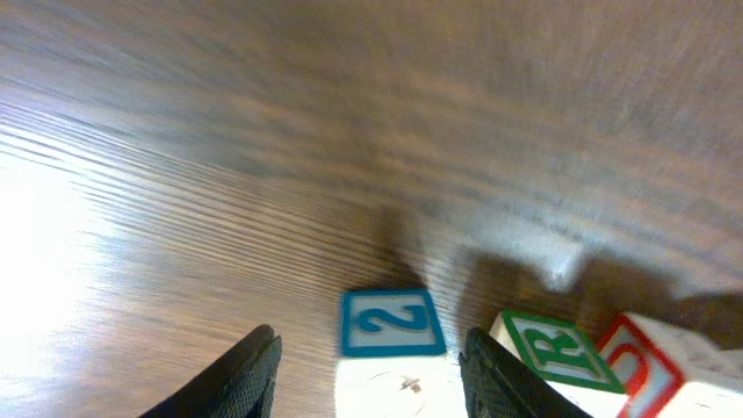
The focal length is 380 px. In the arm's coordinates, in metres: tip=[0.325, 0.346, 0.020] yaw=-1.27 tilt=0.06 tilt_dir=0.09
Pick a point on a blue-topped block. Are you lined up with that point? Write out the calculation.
Blue-topped block: pixel (390, 326)
Where the gripper would land: (367, 316)
Offset right in the picture ~ 0.006 m
Offset up in the picture ~ -0.004 m
Picture right, in the arm's axes = (cos(yaw), sin(yaw)) = (cos(-1.27), sin(-1.27)) = (0.296, -0.955)
Picture up, in the arm's axes = (-sin(yaw), cos(yaw)) = (0.955, 0.296)
Move = offset right * picture right + offset up * picture up = 0.006 * (0.296, -0.955) + (-0.004) * (0.955, 0.296) = (-0.002, -0.007) m
New position = tip + move = (0.325, 0.346) + (-0.002, -0.007) = (0.323, 0.339) m
Length of the move = sqrt((-0.002)**2 + (-0.007)**2) = 0.007 m
Lined up (within 0.02 m)? 0.007 < 0.02, so yes
